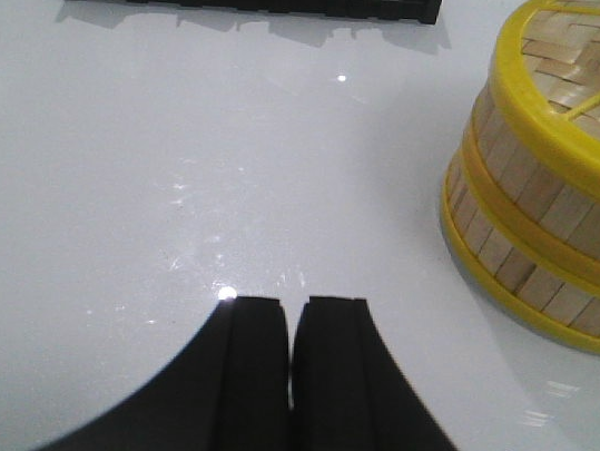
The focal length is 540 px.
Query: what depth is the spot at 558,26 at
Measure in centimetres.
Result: ~33.9 cm
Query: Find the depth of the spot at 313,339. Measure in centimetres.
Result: ~9.6 cm
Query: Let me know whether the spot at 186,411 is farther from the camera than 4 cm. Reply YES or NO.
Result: YES
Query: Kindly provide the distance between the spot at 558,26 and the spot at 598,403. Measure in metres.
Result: ~0.233 m
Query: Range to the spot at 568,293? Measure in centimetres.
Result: ~33.6 cm
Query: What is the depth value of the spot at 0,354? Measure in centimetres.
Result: ~32.9 cm
